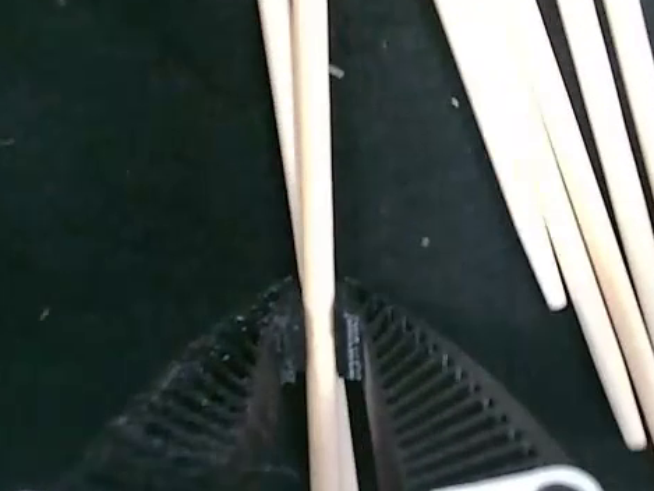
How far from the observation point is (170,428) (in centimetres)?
9.4

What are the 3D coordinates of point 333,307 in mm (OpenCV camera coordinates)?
(1, 12, 124)

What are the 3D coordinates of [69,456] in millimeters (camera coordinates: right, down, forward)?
(-53, 43, 136)

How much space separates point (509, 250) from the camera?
0.127 meters

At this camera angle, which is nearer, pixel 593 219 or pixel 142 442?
pixel 142 442

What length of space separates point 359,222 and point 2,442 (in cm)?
8.5

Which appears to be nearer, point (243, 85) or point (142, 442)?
point (142, 442)

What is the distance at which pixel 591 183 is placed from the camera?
12.3cm

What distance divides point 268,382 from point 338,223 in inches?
1.38

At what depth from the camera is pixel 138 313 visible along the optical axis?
0.129 meters

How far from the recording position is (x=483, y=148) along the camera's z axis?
4.82 inches

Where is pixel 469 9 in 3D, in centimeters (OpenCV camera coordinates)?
(2.7, -4.4, 11.6)

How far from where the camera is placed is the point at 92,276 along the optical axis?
127 millimetres

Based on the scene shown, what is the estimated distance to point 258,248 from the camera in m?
0.126

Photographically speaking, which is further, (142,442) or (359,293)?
(359,293)

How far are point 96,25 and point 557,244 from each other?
0.097 metres

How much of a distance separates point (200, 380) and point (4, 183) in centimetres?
5.6

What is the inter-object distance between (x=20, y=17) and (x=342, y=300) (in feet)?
0.255

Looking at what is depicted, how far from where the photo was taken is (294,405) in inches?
5.21

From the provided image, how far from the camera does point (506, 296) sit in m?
0.129

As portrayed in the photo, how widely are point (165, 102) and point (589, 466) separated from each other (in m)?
0.117
